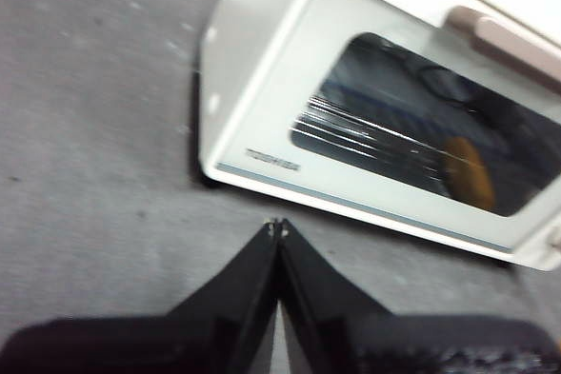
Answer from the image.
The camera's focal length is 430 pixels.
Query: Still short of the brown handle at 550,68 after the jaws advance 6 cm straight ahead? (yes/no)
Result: Yes.
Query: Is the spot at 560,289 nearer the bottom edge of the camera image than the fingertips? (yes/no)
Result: Yes.
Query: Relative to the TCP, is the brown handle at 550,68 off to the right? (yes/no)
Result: Yes.
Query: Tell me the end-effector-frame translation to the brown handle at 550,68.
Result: Right 14.8 cm, up 2.7 cm and forward 13.2 cm.
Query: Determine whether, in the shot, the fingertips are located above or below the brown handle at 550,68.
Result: Below.
